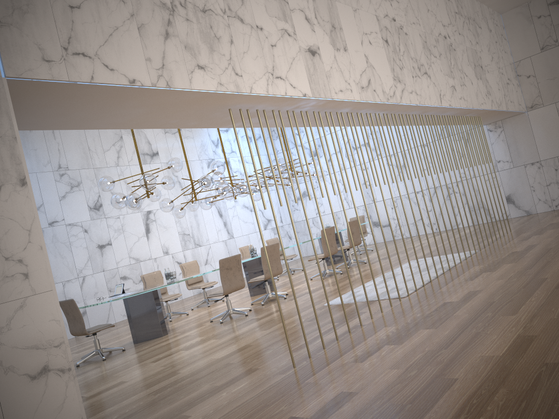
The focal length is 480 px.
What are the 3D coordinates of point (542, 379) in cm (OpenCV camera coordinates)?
(159, 103, 292)

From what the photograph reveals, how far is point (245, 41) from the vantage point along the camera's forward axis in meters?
4.43

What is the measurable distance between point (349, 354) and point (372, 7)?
15.3 ft

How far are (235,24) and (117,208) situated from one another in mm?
4708

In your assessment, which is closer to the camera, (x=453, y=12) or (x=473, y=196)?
(x=453, y=12)

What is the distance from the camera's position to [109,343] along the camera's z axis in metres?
8.57

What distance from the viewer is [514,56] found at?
1189 cm

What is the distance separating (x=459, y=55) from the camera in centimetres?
890

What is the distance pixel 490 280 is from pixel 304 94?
3.27 meters

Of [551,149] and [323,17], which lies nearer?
[323,17]

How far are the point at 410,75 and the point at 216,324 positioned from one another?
4.84 m

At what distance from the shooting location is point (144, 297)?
7.89 metres

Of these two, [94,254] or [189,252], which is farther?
[189,252]

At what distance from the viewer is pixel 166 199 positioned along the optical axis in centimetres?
941

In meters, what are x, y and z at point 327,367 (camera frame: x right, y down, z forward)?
(0.41, 1.36, 4.17)

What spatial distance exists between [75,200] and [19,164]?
9181mm

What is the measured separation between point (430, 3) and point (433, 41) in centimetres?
82

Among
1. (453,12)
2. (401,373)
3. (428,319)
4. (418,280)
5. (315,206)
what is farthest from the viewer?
(315,206)

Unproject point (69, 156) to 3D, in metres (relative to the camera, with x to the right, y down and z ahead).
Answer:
(-4.96, -1.25, 11.41)

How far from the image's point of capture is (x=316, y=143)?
52.4 ft

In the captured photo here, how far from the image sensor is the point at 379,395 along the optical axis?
3.29 metres

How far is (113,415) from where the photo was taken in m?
4.33

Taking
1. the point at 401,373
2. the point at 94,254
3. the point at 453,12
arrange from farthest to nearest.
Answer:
the point at 94,254 → the point at 453,12 → the point at 401,373
